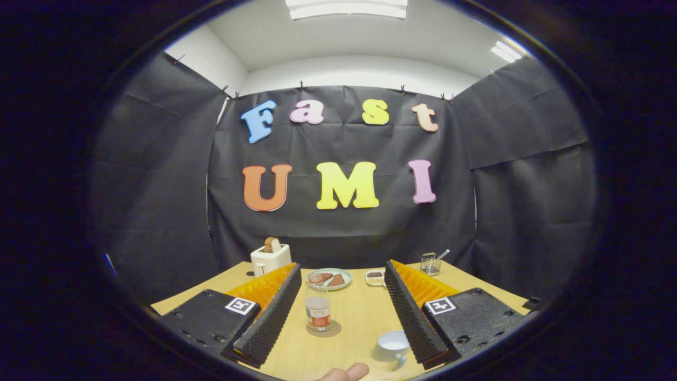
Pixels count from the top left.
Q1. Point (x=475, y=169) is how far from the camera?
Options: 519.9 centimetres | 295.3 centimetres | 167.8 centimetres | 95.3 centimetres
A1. 95.3 centimetres

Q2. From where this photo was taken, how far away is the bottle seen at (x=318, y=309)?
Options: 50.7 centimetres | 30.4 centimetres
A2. 30.4 centimetres

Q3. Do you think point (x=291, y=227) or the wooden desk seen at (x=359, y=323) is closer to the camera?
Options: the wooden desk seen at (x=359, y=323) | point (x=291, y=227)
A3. the wooden desk seen at (x=359, y=323)

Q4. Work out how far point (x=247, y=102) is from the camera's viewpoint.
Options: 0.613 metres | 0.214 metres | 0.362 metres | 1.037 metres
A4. 1.037 metres

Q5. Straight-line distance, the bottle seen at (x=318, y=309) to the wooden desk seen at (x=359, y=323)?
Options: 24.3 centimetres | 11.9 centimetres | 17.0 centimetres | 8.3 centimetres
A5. 17.0 centimetres

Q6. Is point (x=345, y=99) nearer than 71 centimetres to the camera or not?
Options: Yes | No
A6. No

